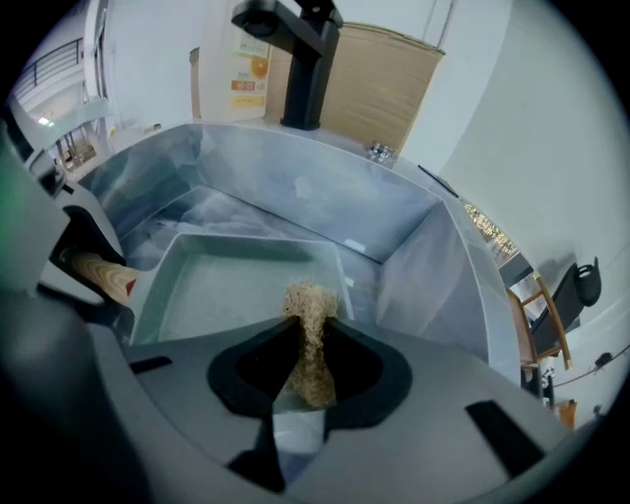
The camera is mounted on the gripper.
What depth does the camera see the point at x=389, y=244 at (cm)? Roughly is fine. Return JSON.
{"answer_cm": 20}
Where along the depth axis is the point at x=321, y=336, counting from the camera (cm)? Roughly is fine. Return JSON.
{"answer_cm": 9}
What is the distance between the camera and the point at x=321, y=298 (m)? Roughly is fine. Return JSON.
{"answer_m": 0.10}
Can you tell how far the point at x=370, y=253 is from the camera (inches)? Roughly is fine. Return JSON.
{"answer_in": 9}
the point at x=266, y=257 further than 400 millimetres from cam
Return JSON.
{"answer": false}
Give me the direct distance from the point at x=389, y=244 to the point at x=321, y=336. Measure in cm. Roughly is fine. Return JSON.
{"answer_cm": 16}
